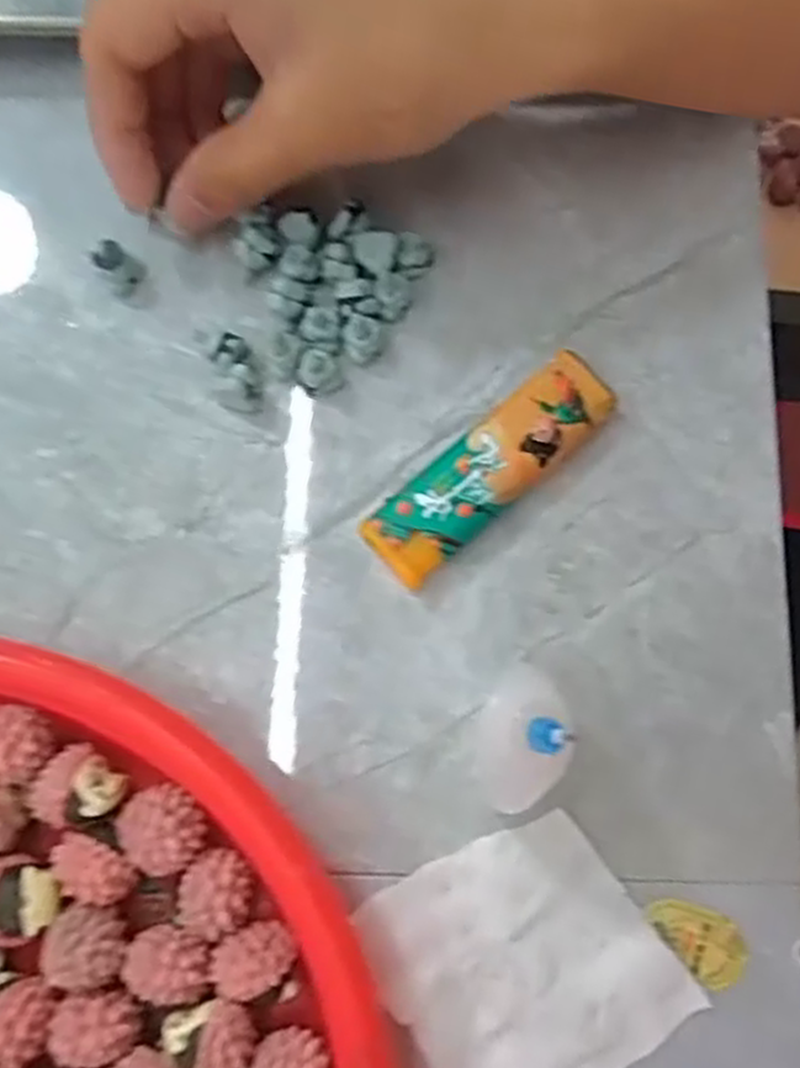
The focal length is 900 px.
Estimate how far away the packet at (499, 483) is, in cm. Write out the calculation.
Edges: (380, 561), (596, 374)
True size ~ 7.9 cm
Size in pixels = sqrt((596 - 380)**2 + (561 - 374)**2) = 286 px
Depth = focal length * true size / size in pixels = 900 * 7.9 / 286 = 24.9 cm
